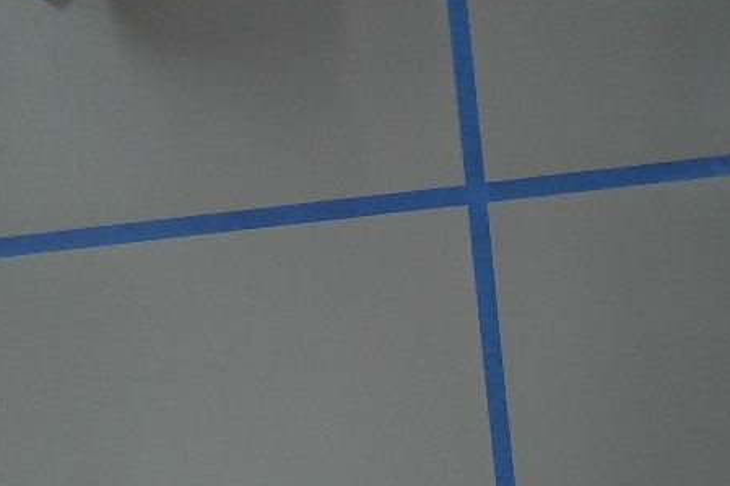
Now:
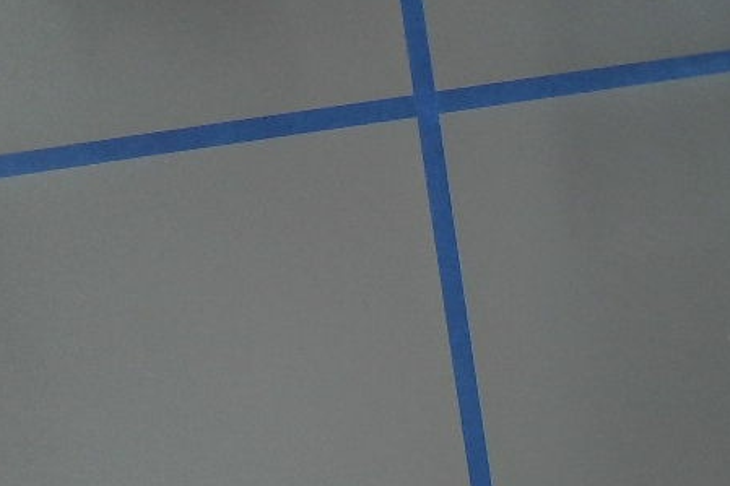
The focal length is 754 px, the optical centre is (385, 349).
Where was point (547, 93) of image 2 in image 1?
[586, 187]
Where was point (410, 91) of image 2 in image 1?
[462, 182]
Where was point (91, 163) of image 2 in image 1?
[180, 236]
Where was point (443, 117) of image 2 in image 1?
[490, 205]
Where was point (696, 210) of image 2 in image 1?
[720, 297]
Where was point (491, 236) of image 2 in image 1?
[530, 313]
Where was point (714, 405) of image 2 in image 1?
[728, 474]
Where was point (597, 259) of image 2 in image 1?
[626, 337]
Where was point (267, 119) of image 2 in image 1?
[334, 203]
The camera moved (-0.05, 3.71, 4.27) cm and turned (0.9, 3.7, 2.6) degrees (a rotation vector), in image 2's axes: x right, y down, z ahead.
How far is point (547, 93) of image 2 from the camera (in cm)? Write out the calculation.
In image 1: (586, 187)
Lens distortion: small
With the camera's turn undone = (586, 187) rotated by (-0.9, -3.7, -2.6) degrees = (527, 194)
Shift in y = 194 - 93 = 101 px
Pixels from centre = 194 - 349 = -155 px
Depth = (focal length * move down - pixels from centre * move ahead) / shift = (754 * 3.71 - (-155) * 4.27) / 101 = (2797.34 - (-661.85)) / 101 = 3459.19 / 101 = 34.2 cm
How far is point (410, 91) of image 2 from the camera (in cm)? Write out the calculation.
In image 1: (462, 182)
Lens distortion: small
With the camera's turn undone = (462, 182) rotated by (-0.9, -3.7, -2.6) degrees = (406, 193)
Shift in y = 193 - 91 = 102 px
Pixels from centre = 193 - 349 = -156 px
Depth = (focal length * move down - pixels from centre * move ahead) / shift = (754 * 3.71 - (-156) * 4.27) / 102 = (2797.34 - (-666.12)) / 102 = 3463.46 / 102 = 34.0 cm
